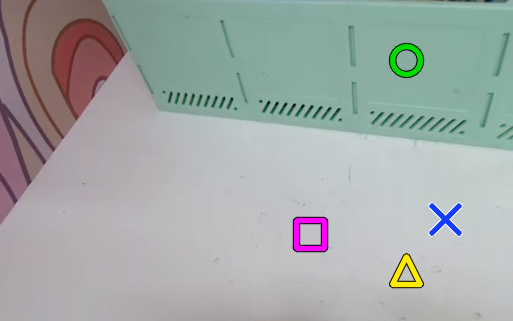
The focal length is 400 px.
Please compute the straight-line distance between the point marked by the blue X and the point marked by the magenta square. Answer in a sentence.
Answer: It's about 80 millimeters.
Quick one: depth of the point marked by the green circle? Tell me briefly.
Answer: 221 millimeters, roughly.
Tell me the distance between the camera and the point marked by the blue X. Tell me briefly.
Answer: Looks like 219 millimeters.
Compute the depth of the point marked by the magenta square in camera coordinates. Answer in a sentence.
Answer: The point marked by the magenta square sits about 234 millimeters away.
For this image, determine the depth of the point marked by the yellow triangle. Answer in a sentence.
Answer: The depth is 206 millimeters.
